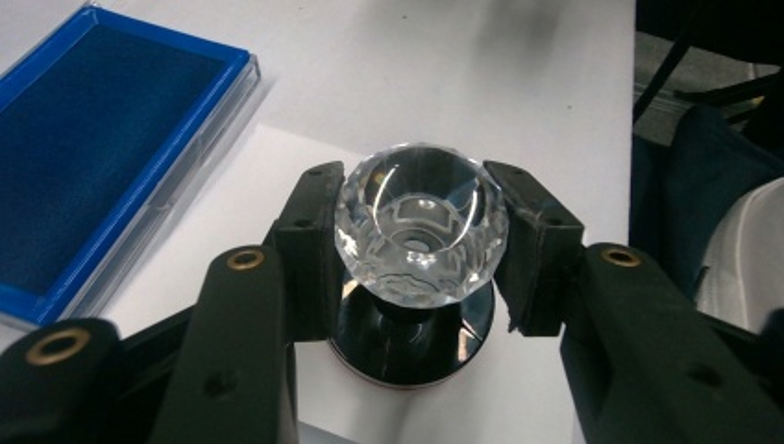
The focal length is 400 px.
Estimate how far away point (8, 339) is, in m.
0.134
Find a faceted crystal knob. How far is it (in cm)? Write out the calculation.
Location: (420, 213)
Endpoints: (421, 145), (421, 308)
Span in pixels = 308 − 145 = 163 px
Real span ≈ 4.1 cm
Depth = focal length × real span ÷ span in pixels = 400 × 4.1 ÷ 163 = 10.1 cm
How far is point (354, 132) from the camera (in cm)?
18.6
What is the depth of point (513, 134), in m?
0.192
